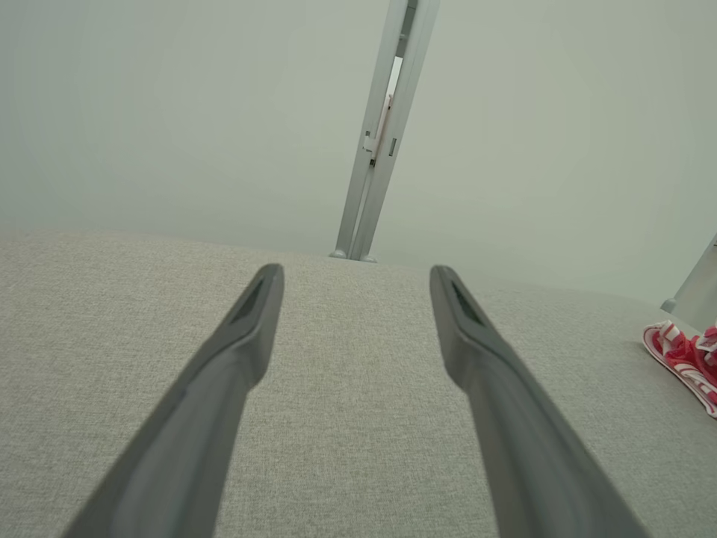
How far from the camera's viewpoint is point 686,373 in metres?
0.412

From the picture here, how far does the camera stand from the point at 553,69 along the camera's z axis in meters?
0.705

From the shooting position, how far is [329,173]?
2.413 ft

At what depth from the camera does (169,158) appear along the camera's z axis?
0.668 meters

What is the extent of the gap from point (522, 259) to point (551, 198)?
162 mm

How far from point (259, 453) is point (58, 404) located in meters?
0.130

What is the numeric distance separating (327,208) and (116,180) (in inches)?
16.30

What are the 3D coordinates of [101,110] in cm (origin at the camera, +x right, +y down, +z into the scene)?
(-45.4, -28.1, 60.8)

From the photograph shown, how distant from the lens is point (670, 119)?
0.799 meters

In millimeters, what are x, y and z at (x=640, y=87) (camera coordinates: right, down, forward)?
(596, -384, 752)

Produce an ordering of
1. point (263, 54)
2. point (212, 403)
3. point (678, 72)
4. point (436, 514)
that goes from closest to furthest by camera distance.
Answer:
point (212, 403)
point (436, 514)
point (263, 54)
point (678, 72)

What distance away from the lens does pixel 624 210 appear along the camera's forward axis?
2.943 ft

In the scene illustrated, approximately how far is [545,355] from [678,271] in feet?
3.160

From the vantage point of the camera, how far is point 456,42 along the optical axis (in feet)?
2.140

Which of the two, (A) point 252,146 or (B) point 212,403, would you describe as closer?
(B) point 212,403

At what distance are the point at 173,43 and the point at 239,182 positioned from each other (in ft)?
0.843

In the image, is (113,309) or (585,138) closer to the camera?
(113,309)

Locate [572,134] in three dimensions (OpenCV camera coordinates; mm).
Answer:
(461, -289, 778)

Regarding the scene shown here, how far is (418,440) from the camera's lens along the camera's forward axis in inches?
10.23

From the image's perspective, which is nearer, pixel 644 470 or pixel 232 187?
pixel 644 470

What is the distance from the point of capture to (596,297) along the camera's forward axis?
1.989ft

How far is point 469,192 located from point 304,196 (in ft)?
1.183

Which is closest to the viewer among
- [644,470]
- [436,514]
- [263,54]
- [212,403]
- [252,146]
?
[212,403]
